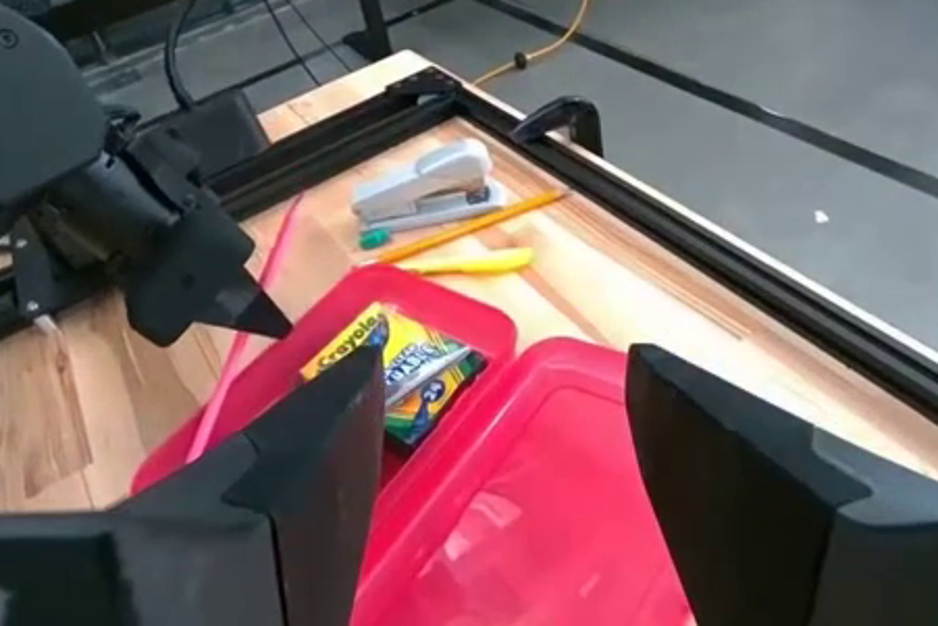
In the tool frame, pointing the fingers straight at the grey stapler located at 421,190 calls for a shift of 34 mm left and 86 mm down.
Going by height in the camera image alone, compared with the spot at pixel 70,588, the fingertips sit higher.
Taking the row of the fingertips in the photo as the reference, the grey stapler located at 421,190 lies above it.
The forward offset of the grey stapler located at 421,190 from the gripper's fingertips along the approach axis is 431 mm.
